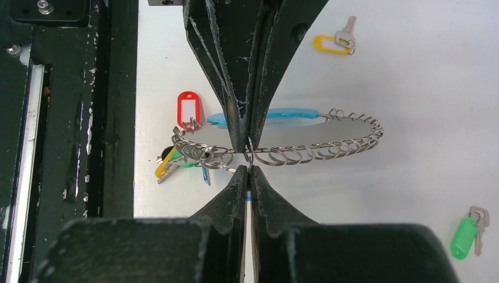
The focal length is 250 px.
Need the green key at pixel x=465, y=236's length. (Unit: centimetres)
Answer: 4.8
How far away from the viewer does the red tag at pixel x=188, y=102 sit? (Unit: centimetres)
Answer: 26.9
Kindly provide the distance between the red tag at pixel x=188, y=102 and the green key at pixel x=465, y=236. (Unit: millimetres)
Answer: 334
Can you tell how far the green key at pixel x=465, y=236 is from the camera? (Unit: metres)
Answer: 0.274
